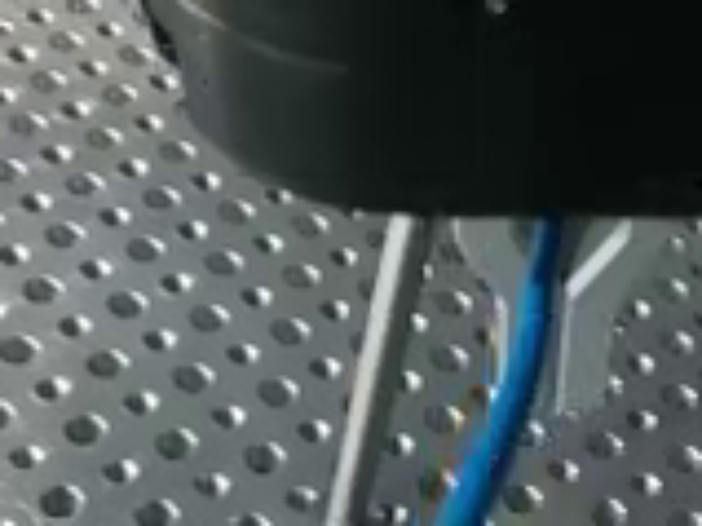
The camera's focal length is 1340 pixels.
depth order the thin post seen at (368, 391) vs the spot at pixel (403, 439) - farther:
the spot at pixel (403, 439)
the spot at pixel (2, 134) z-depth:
370 mm
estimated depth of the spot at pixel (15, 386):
308 mm
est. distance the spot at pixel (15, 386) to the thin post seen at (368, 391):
99 mm
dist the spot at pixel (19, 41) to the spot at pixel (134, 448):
152 mm
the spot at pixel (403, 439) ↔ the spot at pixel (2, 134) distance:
141 mm
